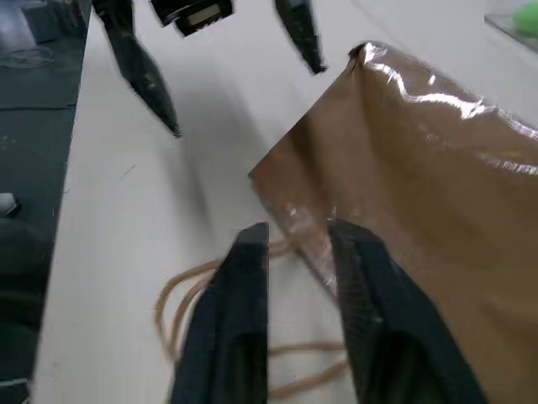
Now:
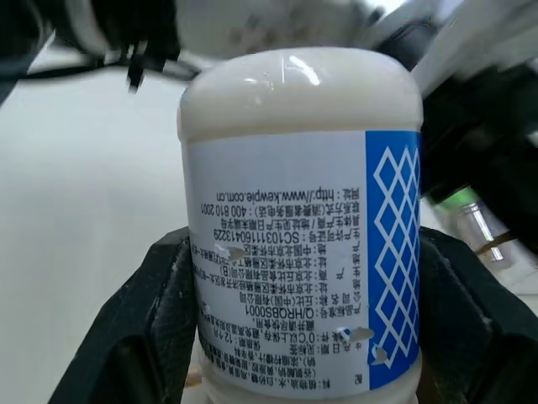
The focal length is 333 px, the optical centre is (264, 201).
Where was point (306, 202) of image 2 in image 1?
out of view
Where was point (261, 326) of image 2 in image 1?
out of view
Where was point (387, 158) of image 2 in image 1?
out of view
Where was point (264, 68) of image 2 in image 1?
out of view
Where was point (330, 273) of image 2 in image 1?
out of view
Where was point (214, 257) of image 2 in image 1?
out of view
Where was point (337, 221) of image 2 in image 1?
out of view
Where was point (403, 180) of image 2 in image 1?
out of view
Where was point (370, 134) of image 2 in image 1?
out of view
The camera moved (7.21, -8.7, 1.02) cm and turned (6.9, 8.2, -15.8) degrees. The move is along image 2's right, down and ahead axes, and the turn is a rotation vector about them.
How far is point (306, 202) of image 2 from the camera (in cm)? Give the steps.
In image 1: out of view, so can't triangulate
Depth ≈ 6.0 cm
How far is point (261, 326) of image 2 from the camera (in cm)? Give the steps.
In image 1: out of view, so can't triangulate
Depth ≈ 6.4 cm
